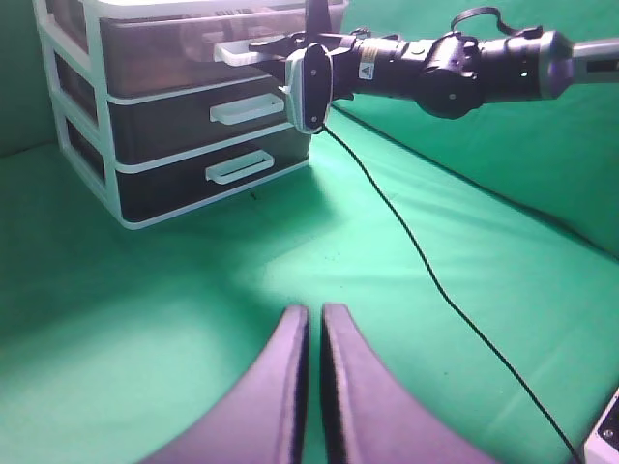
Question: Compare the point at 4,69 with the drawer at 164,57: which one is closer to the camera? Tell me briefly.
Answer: The drawer at 164,57 is closer to the camera.

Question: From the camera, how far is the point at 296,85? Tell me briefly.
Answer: Maybe 42.4 centimetres.

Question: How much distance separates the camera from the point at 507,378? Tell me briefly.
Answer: Around 55.8 centimetres.

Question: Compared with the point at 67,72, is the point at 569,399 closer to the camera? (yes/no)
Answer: yes

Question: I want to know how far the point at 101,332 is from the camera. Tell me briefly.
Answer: Maybe 51.8 centimetres.

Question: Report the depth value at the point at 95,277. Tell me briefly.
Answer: It's 57.2 centimetres away.

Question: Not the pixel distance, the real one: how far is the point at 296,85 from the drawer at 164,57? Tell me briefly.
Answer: 19.5 centimetres

